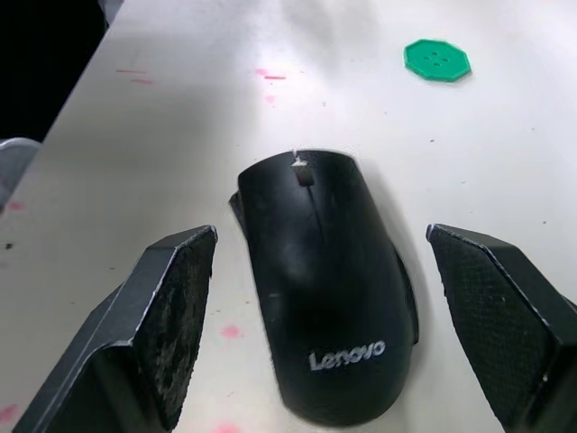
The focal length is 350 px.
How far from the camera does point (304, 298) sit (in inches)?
5.02

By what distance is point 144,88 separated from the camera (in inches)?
9.15

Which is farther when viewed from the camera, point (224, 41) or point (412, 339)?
point (224, 41)

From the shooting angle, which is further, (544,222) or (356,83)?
(356,83)

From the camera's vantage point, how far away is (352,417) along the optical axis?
0.397 ft

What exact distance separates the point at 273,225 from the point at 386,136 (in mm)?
103

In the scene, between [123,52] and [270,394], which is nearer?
[270,394]

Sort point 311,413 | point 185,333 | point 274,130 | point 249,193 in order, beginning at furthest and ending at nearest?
1. point 274,130
2. point 249,193
3. point 311,413
4. point 185,333

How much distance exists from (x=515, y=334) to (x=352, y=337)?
62 millimetres

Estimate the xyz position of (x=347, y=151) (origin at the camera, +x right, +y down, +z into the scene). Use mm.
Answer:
(34, -36, 203)

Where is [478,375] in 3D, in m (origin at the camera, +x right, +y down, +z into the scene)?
(0.042, 0.036, 0.078)

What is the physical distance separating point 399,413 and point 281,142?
14.6 centimetres

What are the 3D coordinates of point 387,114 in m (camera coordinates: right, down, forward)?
(0.062, -0.063, 0.221)

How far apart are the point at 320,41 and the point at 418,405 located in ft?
0.80

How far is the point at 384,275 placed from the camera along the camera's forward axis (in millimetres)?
137

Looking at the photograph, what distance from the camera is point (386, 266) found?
14.0 centimetres

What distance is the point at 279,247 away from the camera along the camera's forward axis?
14.1cm

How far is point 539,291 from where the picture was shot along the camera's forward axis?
6.4cm

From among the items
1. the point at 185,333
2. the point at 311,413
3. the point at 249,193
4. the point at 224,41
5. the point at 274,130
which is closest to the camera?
the point at 185,333

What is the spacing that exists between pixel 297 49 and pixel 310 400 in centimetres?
23.3

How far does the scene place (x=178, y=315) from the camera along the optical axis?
2.80 inches

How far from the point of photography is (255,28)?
0.903ft

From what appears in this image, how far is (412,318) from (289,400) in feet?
0.19
